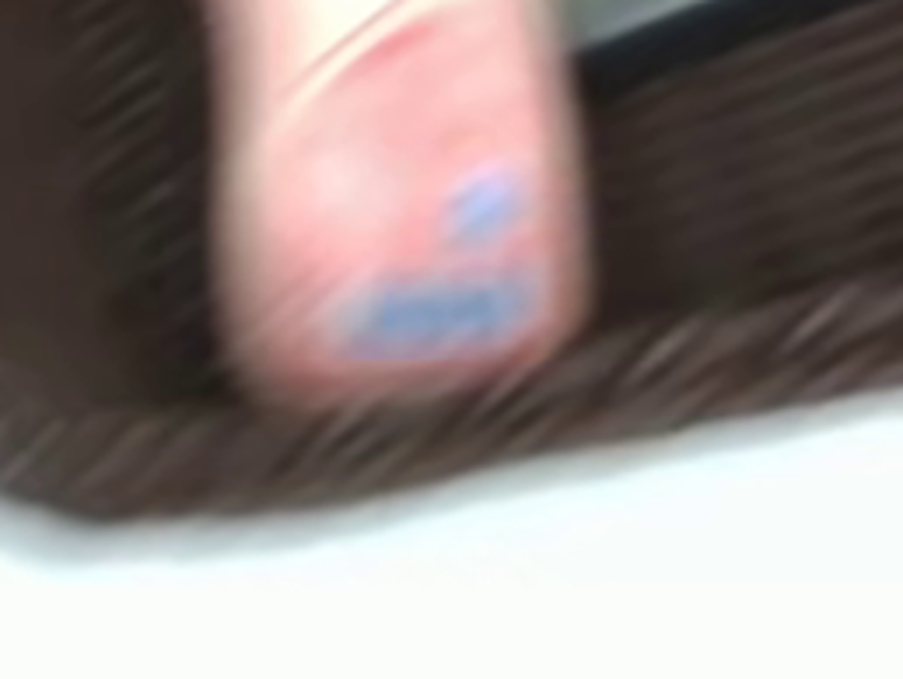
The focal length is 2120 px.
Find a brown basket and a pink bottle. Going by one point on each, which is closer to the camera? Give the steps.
Brown basket: pixel (666, 386), depth ≈ 26.9 cm
Pink bottle: pixel (379, 124), depth ≈ 31.7 cm
Depths: 26.9 < 31.7
Answer: brown basket
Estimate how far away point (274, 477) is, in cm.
27.1
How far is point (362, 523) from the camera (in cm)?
36.8
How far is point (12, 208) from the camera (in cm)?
32.8
